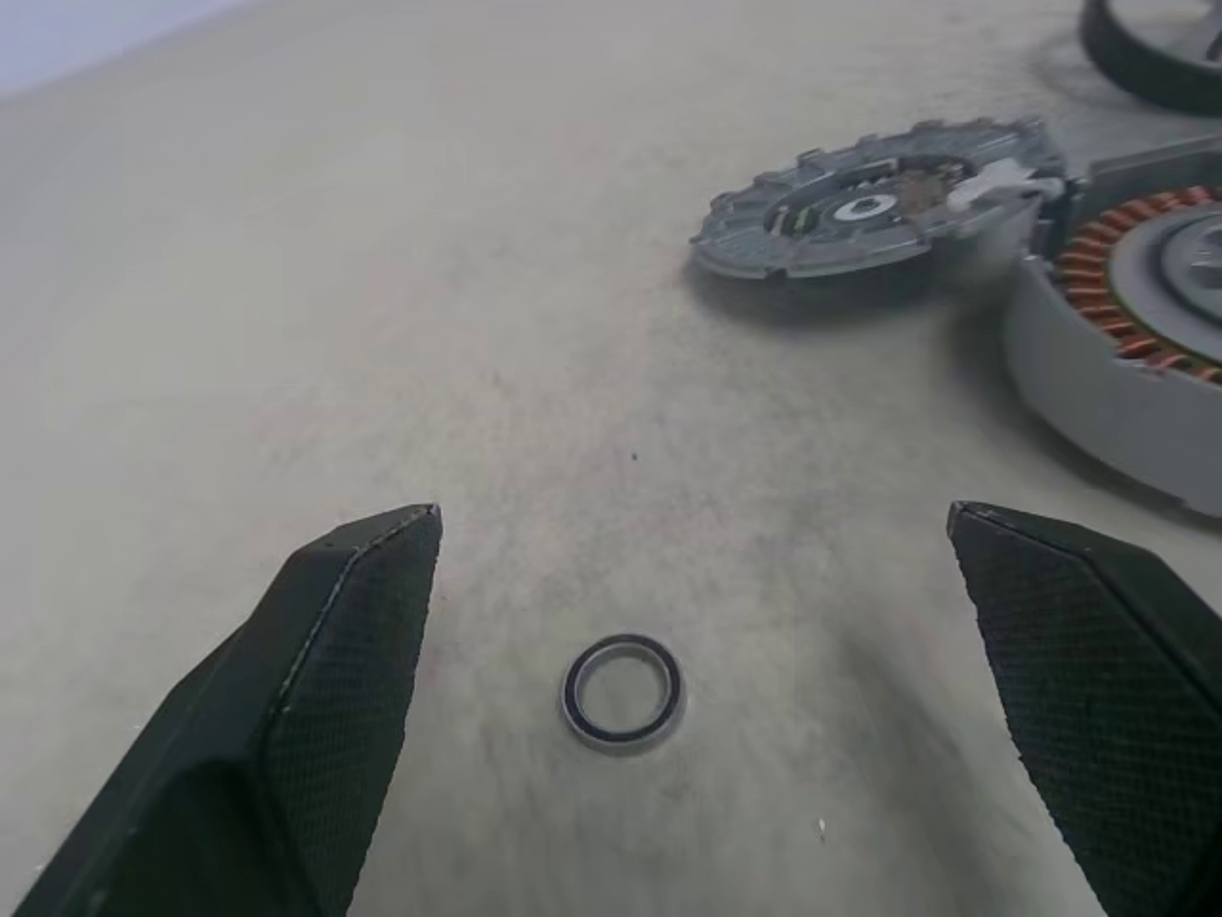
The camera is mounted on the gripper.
**Question:** Give me the range from the camera to the small dark-rimmed metal washer near [625, 644].
(a) 44 in (b) 21 in (c) 5 in (d) 10 in
**Answer:** c

**Question:** is the small dark-rimmed metal washer near [625, 644] over 0.3 in wide
(a) Yes (b) No
**Answer:** a

**Question:** Distance between the round grey copper-wound motor housing near [854, 209] and the small dark-rimmed metal washer near [625, 644] please
(a) 13 in (b) 20 in (c) 5 in (d) 8 in
**Answer:** c

